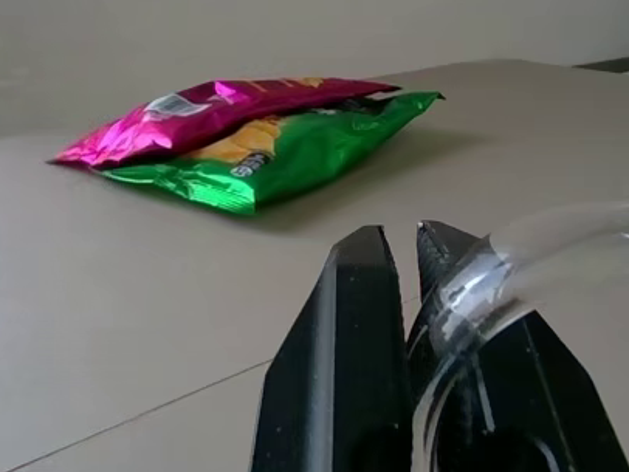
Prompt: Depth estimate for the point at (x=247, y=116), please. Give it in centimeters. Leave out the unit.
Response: 36

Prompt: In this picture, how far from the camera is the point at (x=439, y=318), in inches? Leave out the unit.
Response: 3

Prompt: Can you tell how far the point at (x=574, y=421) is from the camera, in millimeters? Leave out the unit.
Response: 61

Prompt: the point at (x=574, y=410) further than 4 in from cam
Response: No

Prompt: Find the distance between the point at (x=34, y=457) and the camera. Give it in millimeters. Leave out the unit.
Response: 163

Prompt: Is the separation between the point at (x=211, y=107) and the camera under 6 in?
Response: No

